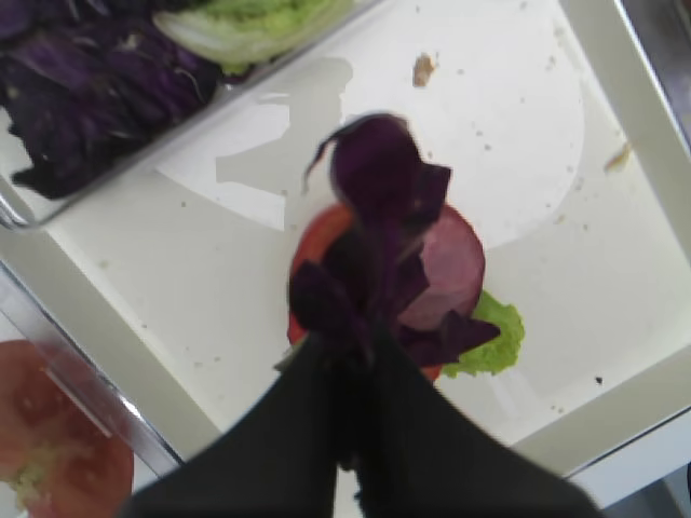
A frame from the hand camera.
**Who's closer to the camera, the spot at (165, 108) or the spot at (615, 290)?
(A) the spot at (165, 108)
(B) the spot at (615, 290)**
A

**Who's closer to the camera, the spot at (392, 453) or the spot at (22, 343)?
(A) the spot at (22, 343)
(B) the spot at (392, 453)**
B

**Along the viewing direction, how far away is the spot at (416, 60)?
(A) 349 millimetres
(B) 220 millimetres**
B

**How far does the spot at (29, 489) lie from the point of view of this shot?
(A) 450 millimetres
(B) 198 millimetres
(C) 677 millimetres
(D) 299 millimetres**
B

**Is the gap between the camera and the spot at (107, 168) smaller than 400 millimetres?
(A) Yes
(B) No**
A

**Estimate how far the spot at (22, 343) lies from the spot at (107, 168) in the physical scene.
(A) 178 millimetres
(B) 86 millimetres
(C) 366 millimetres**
B

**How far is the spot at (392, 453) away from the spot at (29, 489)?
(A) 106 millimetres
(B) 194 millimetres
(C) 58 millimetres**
B

